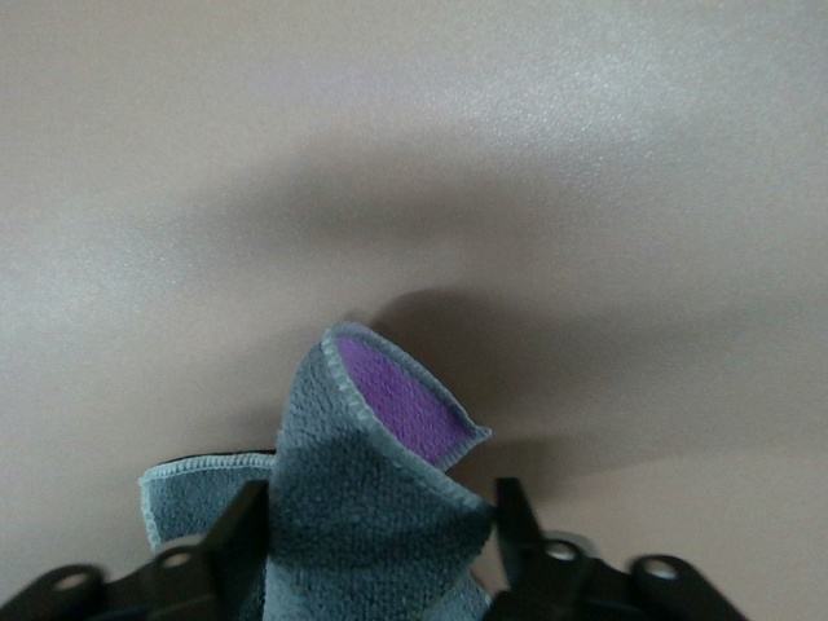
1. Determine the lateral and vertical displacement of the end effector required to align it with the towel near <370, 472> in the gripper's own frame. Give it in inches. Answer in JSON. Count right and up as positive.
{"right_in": 0.0, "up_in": 0.9}
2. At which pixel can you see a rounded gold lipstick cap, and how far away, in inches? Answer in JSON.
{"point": null, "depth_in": null}
